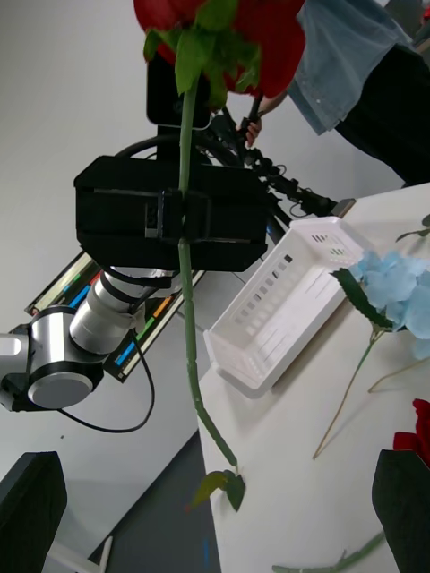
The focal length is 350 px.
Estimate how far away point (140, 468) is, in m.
2.714
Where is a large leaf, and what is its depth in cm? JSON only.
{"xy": [235, 488], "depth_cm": 55.7}
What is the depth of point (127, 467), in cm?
269.5
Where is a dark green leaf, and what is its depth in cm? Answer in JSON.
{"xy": [357, 297], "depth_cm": 39.0}
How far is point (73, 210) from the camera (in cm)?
229.1
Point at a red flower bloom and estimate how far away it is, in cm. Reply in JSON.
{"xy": [400, 442], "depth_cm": 30.5}
